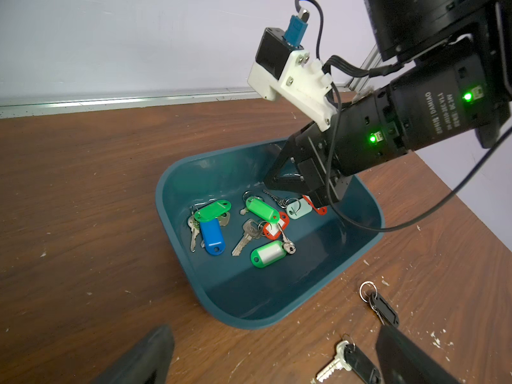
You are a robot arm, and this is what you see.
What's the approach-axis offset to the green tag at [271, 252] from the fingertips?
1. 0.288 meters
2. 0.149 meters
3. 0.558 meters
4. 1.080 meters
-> 2.
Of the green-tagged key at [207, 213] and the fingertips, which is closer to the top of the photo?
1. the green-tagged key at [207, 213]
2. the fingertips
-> 1.
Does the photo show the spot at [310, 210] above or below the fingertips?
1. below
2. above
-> 2.
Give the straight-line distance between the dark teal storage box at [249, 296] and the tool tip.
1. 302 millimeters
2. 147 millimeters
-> 2.
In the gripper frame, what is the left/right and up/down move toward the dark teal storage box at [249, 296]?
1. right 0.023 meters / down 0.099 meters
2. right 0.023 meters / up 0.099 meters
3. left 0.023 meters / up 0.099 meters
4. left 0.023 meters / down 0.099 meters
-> 4.
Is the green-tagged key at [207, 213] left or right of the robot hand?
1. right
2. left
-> 2.
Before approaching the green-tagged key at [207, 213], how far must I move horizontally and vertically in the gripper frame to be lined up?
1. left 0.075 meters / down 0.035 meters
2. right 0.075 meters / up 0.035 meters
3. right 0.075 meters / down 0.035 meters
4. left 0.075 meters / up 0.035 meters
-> 1.
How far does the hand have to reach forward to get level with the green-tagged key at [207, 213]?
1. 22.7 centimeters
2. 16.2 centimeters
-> 2.
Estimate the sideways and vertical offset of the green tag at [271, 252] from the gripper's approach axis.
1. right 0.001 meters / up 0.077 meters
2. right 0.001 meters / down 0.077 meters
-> 2.
